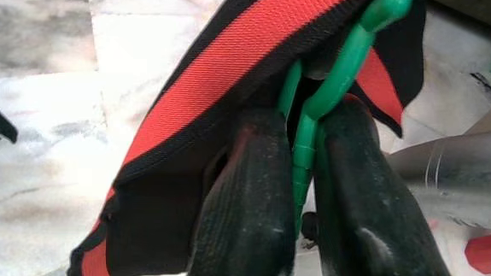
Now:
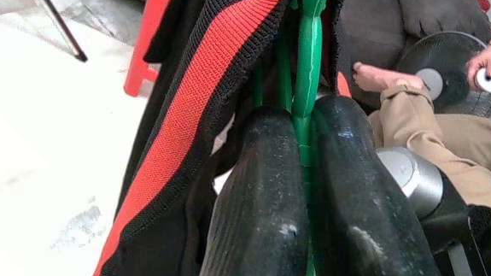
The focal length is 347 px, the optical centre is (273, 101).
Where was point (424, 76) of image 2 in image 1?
out of view
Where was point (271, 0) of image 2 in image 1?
moved
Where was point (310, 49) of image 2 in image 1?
moved
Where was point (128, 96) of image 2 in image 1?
hidden
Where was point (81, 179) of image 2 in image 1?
hidden
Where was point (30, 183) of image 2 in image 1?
hidden
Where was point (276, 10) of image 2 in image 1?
moved
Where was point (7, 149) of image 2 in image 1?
[160, 75]
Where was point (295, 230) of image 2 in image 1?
on the gripper
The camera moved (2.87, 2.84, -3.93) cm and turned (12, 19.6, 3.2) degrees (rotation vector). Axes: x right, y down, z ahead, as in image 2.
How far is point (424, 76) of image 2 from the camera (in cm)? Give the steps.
Same point in image 1: out of view, so can't triangulate
Estimated depth ≈ 84.5 cm
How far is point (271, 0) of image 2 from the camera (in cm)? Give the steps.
Same point in image 1: it moved, so can't triangulate
Estimated depth ≈ 8.2 cm
